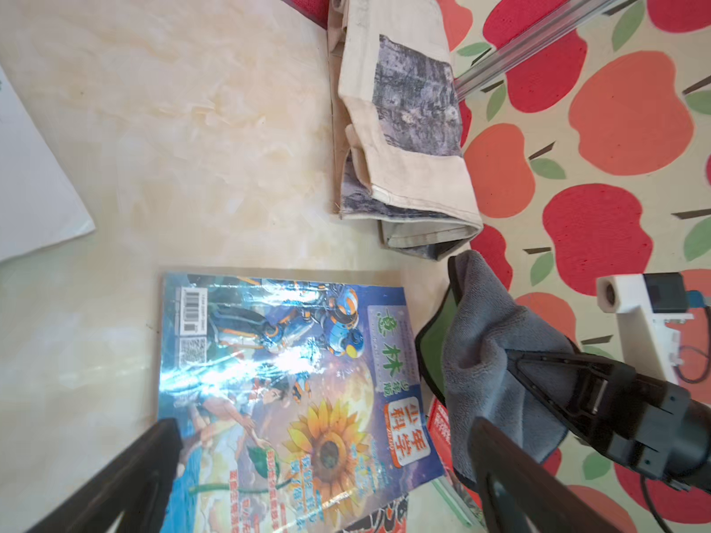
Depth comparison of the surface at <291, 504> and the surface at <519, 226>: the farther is the surface at <519, 226>.
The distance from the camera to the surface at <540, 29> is 59.1 cm.
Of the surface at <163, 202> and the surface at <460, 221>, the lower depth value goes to the surface at <163, 202>.
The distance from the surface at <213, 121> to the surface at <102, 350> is 19.6 cm.
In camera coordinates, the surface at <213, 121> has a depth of 25.7 cm.
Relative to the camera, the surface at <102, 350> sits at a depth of 16.8 cm.
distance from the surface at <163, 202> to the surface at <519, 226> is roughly 64.9 cm
